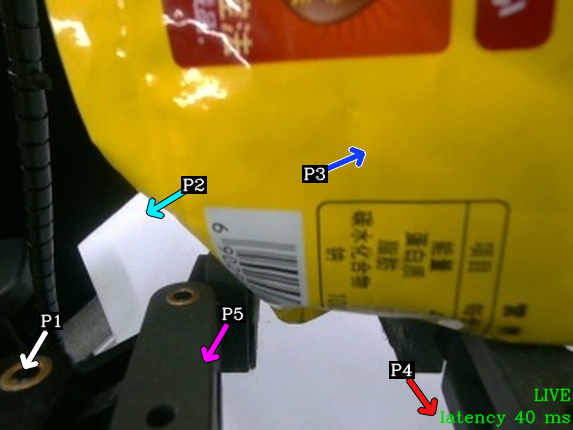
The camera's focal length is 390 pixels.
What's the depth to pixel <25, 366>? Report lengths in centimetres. 6.0 centimeters
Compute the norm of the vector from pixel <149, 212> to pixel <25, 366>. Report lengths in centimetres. 36.6 centimeters
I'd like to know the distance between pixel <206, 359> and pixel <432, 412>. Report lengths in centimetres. 16.7 centimeters
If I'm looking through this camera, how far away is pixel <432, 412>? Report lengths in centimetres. 18.5 centimeters
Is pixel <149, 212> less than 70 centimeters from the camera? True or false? true
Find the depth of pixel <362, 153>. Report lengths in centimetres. 5.8 centimeters
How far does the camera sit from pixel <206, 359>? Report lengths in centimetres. 5.8 centimeters
